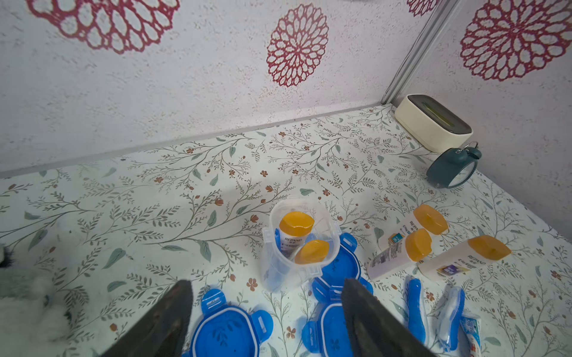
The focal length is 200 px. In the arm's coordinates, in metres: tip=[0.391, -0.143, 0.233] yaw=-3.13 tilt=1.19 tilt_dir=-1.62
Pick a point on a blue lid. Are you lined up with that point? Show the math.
Blue lid: at (231, 332)
Going straight down, the gripper lands at: (246, 337)
Offset right in the image ≈ -0.021 m
Offset up in the image ≈ 0.004 m
Image right, in the arm's axes = (cos(yaw), sin(yaw)) = (cos(-3.13), sin(-3.13)) = (-1.000, -0.012)
Image up, in the arm's axes = (-sin(yaw), cos(yaw)) = (0.012, -1.000)
Move = offset right × image right + offset up × image up = -0.021 × (-1.000, -0.012) + 0.004 × (0.012, -1.000) = (0.021, -0.004) m
New position = tip + move = (0.391, -0.143) + (0.021, -0.004) = (0.412, -0.147) m
Distance to move = √(0.021² + (-0.004)²) = 0.021 m
Lined up (within 0.02 m)? 0.021 ≥ 0.02, so no
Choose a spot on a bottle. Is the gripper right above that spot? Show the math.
Bottle: at (479, 252)
Going straight down, the gripper lands at: (246, 337)
Offset right in the image ≈ 0.319 m
Offset up in the image ≈ 0.087 m
Image right, in the arm's axes = (cos(yaw), sin(yaw)) = (cos(-3.13), sin(-3.13)) = (-1.000, -0.012)
Image up, in the arm's axes = (-sin(yaw), cos(yaw)) = (0.012, -1.000)
Move = offset right × image right + offset up × image up = 0.319 × (-1.000, -0.012) + 0.087 × (0.012, -1.000) = (-0.318, -0.091) m
New position = tip + move = (0.391, -0.143) + (-0.318, -0.091) = (0.073, -0.234) m
Distance to move = √((-0.318)² + (-0.091)²) = 0.331 m
Lined up (within 0.02 m)? 0.331 ≥ 0.02, so no
